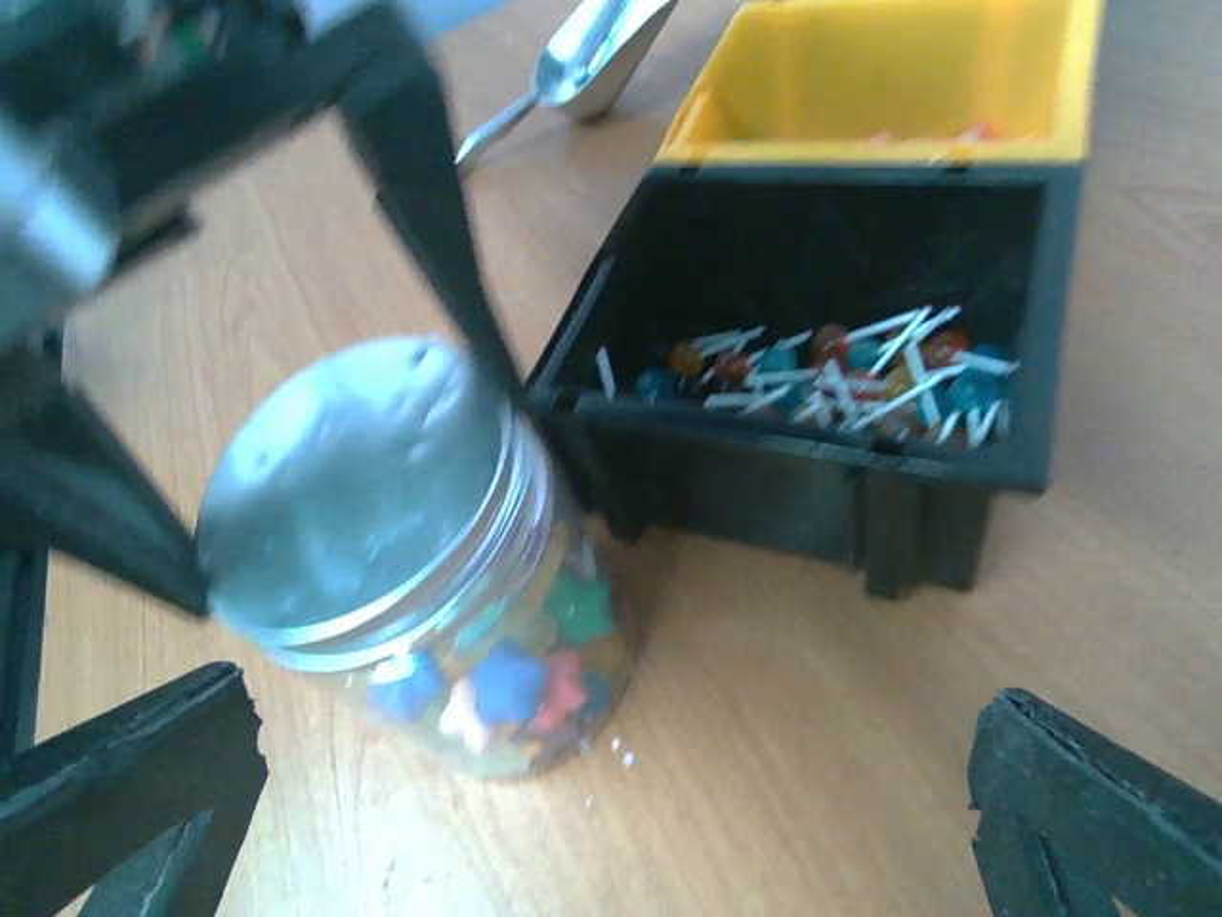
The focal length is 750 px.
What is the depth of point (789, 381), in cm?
28.1
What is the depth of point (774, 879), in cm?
20.0
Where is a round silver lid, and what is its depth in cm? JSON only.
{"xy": [346, 491], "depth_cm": 16.9}
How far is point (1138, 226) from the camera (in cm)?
30.2
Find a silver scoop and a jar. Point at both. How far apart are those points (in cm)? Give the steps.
Silver scoop: at (592, 56), depth ≈ 45.6 cm
Jar: at (392, 535), depth ≈ 16.0 cm
Difference across the image ≈ 26.5 cm
Depth difference = 45.6 - 16.0 = 29.6 cm
Total distance = sqrt(difference across the image^2 + depth difference^2) = sqrt(26.5^2 + 29.6^2) = 39.7 cm
